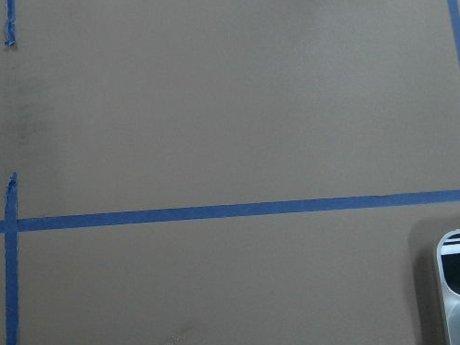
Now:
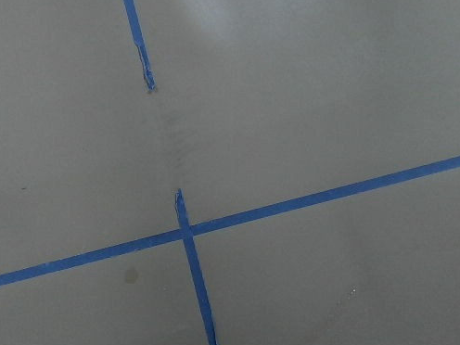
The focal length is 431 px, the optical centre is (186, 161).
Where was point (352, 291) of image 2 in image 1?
[187, 329]
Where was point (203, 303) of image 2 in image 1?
[10, 313]
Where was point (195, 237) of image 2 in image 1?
[19, 234]
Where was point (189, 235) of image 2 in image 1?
[14, 230]
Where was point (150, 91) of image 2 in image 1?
[7, 48]
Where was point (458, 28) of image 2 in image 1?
[385, 49]
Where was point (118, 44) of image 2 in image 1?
out of view
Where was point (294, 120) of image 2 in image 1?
[170, 117]
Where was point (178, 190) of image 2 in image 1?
[13, 174]
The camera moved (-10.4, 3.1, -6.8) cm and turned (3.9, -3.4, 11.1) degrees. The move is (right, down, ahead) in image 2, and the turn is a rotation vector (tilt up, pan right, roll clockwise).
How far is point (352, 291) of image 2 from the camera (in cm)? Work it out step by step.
Same point in image 1: (187, 329)
Lens distortion: small
Without the rotation = (187, 329) rotated by (-3.9, 3.4, -11.1) degrees = (249, 358)
Shift in x = 249 - 352 = -103 px
Pixels from centre = 249 - 186 = 63 px
Depth = (focal length * move right - pixels from centre * move ahead) / shift = (431 * (-10.4) - 63 * (-6.8)) / (-103) = (-4482.4 - (-428.4)) / (-103) = -4054 / (-103) = 39.4 cm
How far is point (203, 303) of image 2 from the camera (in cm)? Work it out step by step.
Same point in image 1: (10, 313)
Lens distortion: small
Without the rotation = (10, 313) rotated by (-3.9, 3.4, -11.1) degrees = (70, 372)
Shift in x = 70 - 203 = -133 px
Pixels from centre = 70 - 186 = -116 px
Depth = (focal length * move right - pixels from centre * move ahead) / shift = (431 * (-10.4) - (-116) * (-6.8)) / (-133) = (-4482.4 - 788.8) / (-133) = -5271.2 / (-133) = 39.6 cm
